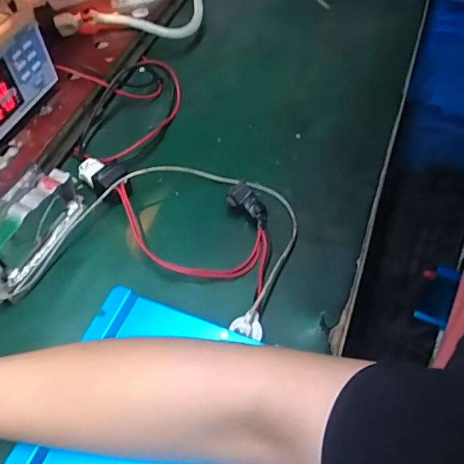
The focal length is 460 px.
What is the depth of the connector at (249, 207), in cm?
51.7
